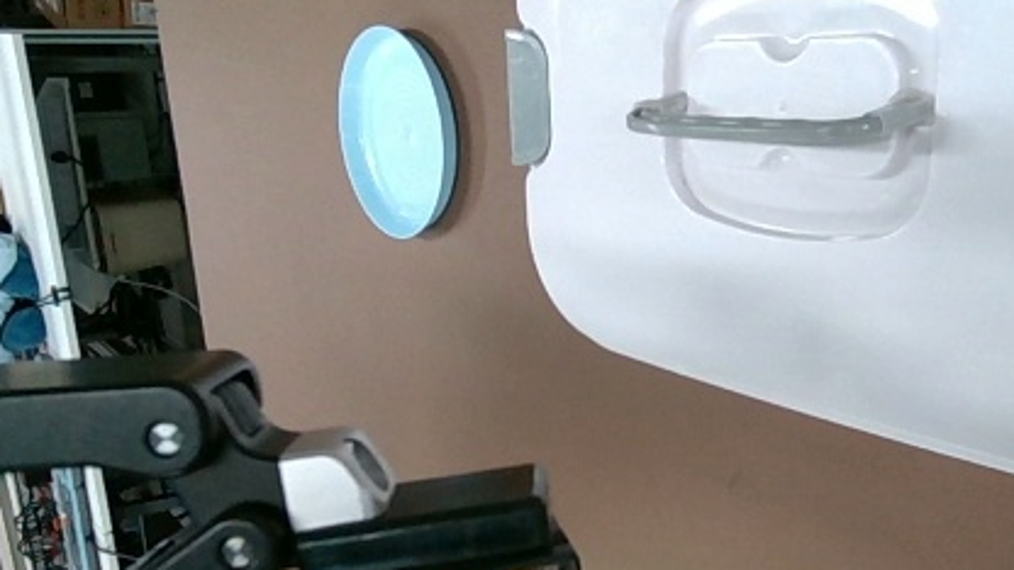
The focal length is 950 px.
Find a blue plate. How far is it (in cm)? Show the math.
Location: (393, 103)
Opposite edges: (390, 31), (406, 237)
Apparent size = √((406 - 390)² + (237 - 31)²) = 207 px
True size ≈ 18.2 cm
Depth = focal length × true size / apparent size = 950 × 18.2 / 207 = 83.5 cm
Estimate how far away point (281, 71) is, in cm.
102.9
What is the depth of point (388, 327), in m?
0.959
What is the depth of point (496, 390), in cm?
83.2
